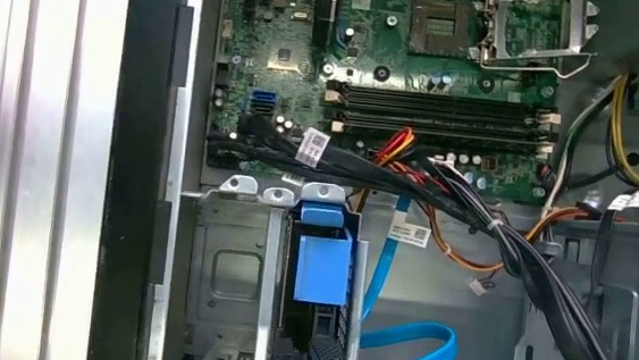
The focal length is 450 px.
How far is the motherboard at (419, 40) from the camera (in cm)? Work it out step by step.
Physical size ≈ 25.1 cm
Endpoints: (221, 16), (588, 61)
Size in the image = √((588 - 221)² + (61 - 16)²) = 370 px
Distance = focal length · physical size / size in the image = 450 · 25.1 / 370 = 30.5 cm
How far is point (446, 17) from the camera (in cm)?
32.1
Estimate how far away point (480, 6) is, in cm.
32.0
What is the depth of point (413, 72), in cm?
32.3
